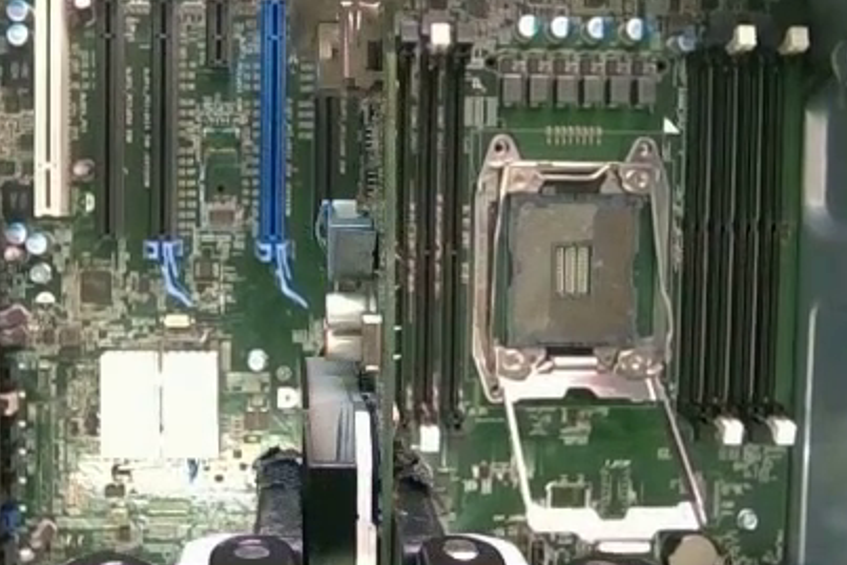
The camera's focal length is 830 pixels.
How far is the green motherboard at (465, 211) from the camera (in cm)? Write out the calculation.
True size: about 30.5 cm
Edge pixels: (0, 197), (794, 221)
Size in the image = sqrt((794 - 0)^2 + (221 - 197)^2) = 794 px
Depth = focal length * true size / size in the image = 830 * 30.5 / 794 = 31.9 cm
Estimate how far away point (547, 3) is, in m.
0.32
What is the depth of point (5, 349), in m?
0.31
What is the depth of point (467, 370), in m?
0.32
